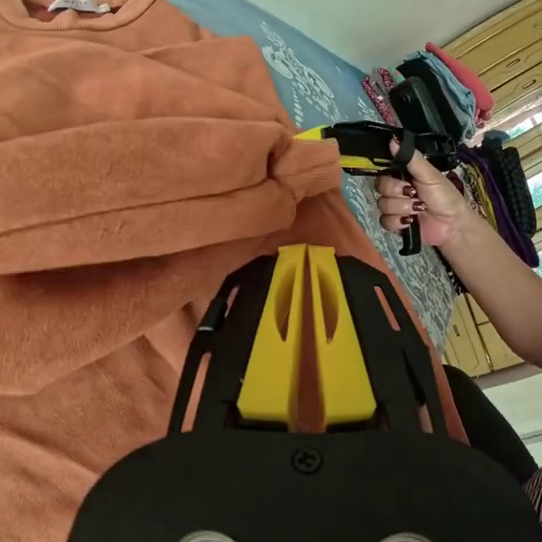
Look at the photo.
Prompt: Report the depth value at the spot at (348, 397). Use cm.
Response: 6.6 cm

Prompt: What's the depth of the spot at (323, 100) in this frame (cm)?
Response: 74.1 cm

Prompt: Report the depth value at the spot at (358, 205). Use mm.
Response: 580 mm

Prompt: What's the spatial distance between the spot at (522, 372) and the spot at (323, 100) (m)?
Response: 2.546 m

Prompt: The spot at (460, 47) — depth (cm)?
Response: 126.0 cm

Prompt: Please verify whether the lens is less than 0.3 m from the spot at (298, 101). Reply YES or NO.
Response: NO

